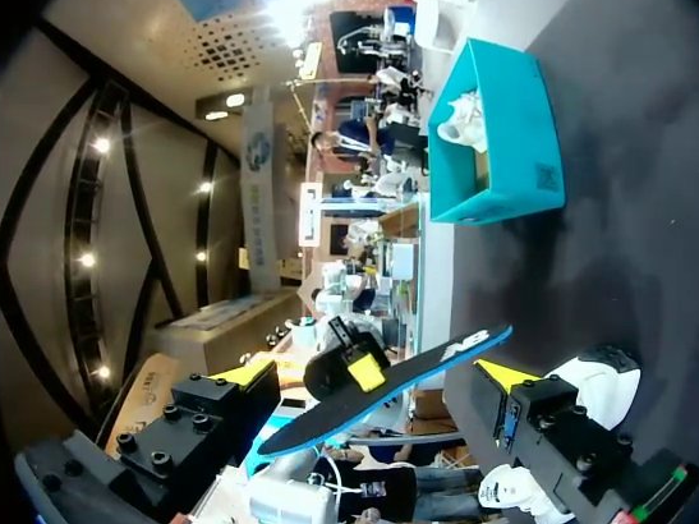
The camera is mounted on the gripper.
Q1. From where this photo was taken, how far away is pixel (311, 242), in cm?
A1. 693.1 centimeters

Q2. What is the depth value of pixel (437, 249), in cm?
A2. 134.4 centimeters

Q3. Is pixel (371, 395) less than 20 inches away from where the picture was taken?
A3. yes

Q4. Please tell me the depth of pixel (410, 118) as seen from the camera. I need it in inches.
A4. 162.9 inches

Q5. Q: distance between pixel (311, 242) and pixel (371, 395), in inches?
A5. 268.9 inches

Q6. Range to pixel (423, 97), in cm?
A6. 399.7 centimeters

